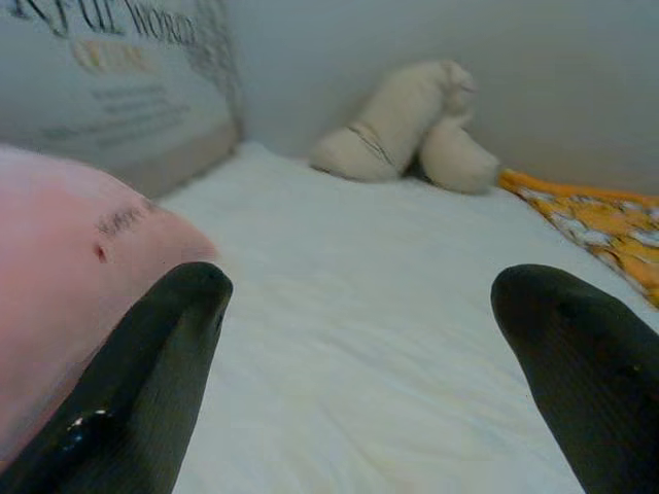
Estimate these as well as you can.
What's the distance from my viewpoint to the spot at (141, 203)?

Its depth is about 376 millimetres.

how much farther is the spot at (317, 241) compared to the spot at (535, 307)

Looks like 566 millimetres.

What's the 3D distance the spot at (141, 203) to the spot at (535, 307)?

Somewhere around 360 millimetres.

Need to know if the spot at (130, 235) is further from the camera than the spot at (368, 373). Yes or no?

no

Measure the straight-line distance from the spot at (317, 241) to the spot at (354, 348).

That's roughly 263 millimetres.

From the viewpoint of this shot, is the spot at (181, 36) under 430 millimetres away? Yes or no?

no

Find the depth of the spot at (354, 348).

The depth is 416 millimetres.

